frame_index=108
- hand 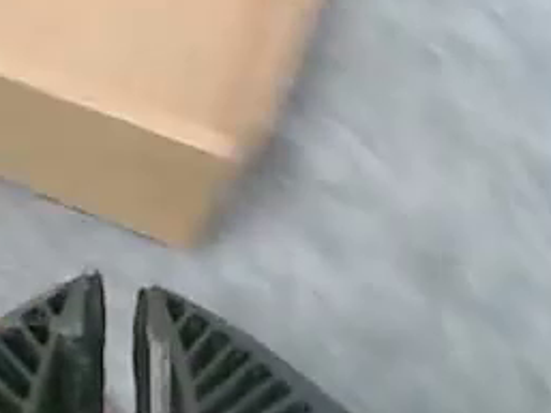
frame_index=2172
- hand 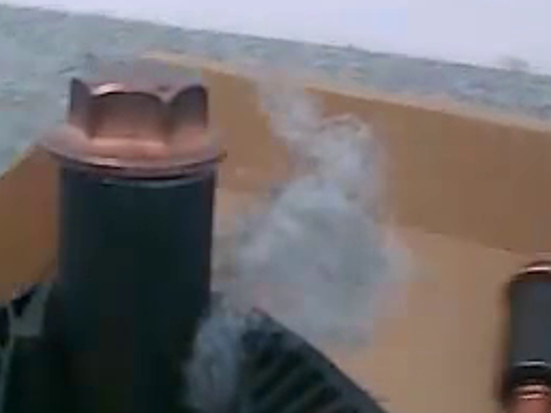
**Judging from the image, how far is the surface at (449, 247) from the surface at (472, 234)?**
0.4in

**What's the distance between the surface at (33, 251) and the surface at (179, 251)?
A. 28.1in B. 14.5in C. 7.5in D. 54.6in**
C. 7.5in

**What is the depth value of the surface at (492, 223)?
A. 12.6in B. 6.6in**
A. 12.6in

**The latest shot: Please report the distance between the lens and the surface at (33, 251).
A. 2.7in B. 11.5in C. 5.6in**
B. 11.5in

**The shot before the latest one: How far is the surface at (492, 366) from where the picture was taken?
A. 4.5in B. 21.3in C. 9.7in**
C. 9.7in

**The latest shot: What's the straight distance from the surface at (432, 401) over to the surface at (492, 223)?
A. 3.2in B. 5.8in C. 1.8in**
A. 3.2in

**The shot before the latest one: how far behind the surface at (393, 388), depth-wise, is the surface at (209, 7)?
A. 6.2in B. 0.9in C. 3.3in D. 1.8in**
D. 1.8in

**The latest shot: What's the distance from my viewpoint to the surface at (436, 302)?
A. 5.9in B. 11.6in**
B. 11.6in

